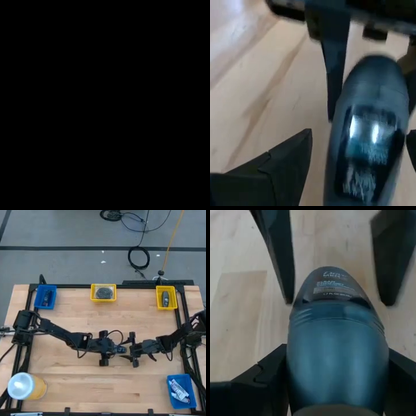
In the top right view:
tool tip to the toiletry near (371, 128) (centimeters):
1
